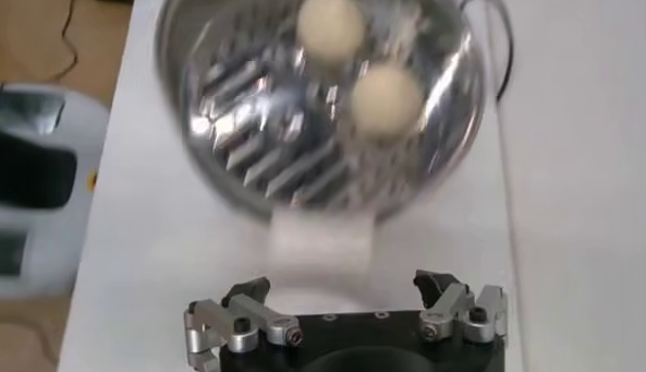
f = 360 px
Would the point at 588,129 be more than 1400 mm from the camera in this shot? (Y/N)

N

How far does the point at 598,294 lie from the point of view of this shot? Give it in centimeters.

55.7 cm

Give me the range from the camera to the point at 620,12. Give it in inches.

29.2 in

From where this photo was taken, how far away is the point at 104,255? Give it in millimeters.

442 mm

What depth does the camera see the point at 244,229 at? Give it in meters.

0.488 m

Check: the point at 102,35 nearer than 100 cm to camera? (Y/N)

N

